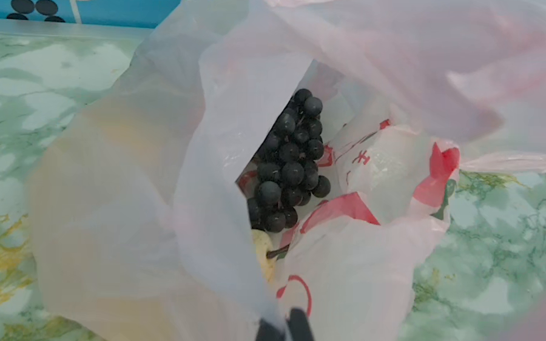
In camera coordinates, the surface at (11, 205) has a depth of 0.31 m.
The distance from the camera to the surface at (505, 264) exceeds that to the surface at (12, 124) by 0.11 m.
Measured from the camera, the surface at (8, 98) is 0.35 m away.
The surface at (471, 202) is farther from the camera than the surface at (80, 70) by 0.09 m.
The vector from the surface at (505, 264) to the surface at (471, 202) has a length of 0.07 m.
